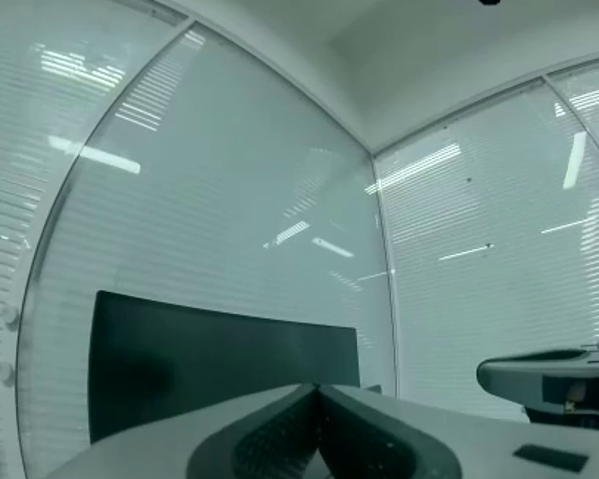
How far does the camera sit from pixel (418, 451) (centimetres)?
4.0

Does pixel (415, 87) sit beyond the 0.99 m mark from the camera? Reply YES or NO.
YES

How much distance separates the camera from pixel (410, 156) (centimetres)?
124.4

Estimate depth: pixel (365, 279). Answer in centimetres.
94.0

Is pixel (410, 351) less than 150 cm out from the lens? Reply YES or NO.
YES

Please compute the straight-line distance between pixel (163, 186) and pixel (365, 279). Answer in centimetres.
81.5

